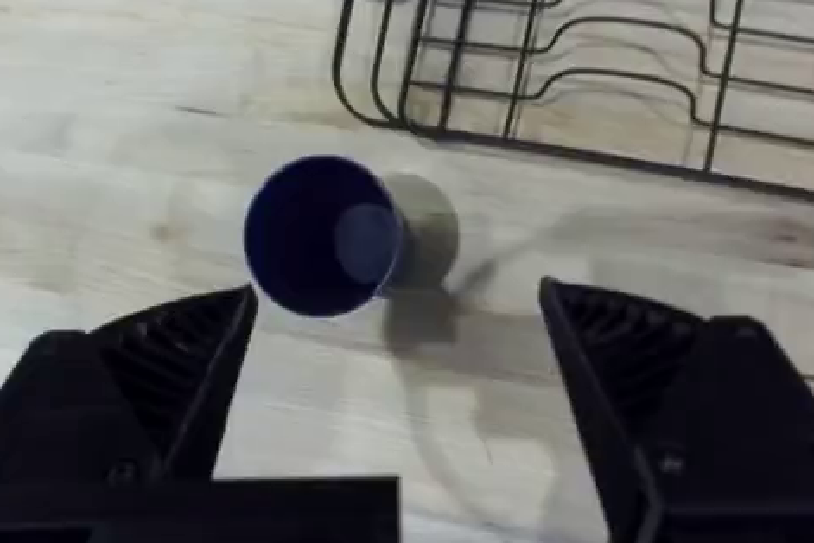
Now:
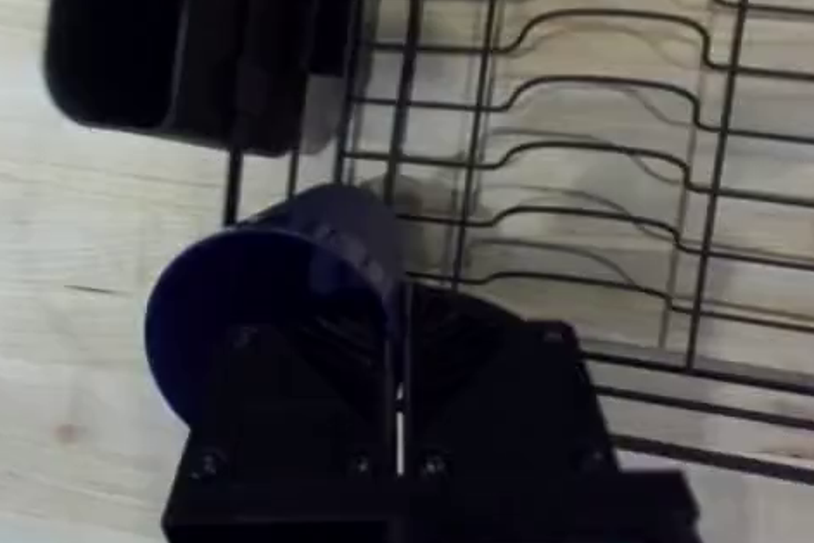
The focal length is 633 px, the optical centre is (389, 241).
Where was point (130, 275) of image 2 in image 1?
[233, 100]
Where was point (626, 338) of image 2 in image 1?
[656, 158]
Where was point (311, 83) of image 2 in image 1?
out of view
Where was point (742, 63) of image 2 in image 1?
out of view
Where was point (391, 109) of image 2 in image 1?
out of view
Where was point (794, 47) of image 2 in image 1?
out of view
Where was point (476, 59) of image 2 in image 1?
out of view
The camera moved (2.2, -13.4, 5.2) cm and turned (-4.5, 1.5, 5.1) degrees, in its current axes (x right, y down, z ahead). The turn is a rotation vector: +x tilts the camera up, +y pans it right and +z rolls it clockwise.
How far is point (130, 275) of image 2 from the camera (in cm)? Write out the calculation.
Match in image 1: (233, 100)
Lens distortion: small
Without the rotation = (233, 100) rotated by (4.5, -1.5, -5.1) degrees = (197, 61)
Shift in y = 61 - 275 = -214 px
Pixels from centre = 61 - 241 = -180 px
Depth = (focal length · move down - pixels from centre · move ahead) / shift = (633 · (-13.4) - (-180) · 5.2) / (-214) = (-8482.2 - (-936)) / (-214) = -7546.2 / (-214) = 35.3 cm
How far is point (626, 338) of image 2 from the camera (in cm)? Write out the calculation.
Match in image 1: (656, 158)
Lens distortion: small
Without the rotation = (656, 158) rotated by (4.5, -1.5, -5.1) degrees = (630, 85)
Shift in y = 85 - 338 = -253 px
Pixels from centre = 85 - 241 = -156 px
Depth = (focal length · move down - pixels from centre · move ahead) / shift = (633 · (-13.4) - (-156) · 5.2) / (-253) = (-8482.2 - (-811.2)) / (-253) = -7671 / (-253) = 30.3 cm
